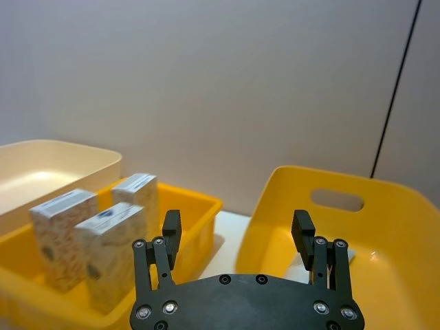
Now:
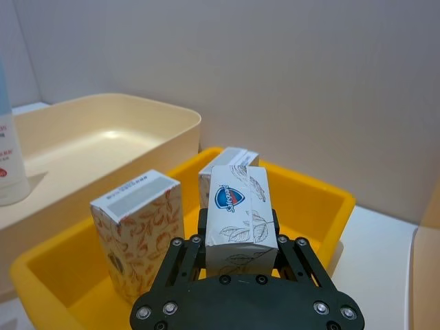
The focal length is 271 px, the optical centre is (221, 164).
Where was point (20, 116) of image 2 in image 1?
out of view
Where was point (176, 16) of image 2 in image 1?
[100, 81]
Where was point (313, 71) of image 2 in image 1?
[198, 122]
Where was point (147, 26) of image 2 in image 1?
[76, 87]
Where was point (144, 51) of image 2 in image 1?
[73, 105]
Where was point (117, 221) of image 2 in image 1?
[50, 217]
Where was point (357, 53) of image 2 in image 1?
[223, 110]
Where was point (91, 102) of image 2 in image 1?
[22, 146]
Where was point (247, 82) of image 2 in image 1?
[155, 129]
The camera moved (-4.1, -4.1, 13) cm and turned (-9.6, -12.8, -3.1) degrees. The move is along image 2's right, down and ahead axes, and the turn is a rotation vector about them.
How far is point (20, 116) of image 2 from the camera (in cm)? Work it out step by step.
In image 1: out of view, so can't triangulate
Depth ~ 40.9 cm
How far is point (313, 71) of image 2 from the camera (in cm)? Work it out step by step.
In image 1: (198, 122)
Lens distortion: small
With the camera's turn undone = (198, 122) rotated by (9.6, 12.8, 3.1) degrees = (263, 74)
Parallax in x = 263 - 313 = -50 px
Pixels from centre = 263 - 221 = 42 px
Depth = (focal length * move right - pixels from centre * move ahead) / parallax = (271 * (-4.1) - 42 * 13) / (-50) = (-1111.1 - 546) / (-50) = -1657.1 / (-50) = 33.1 cm
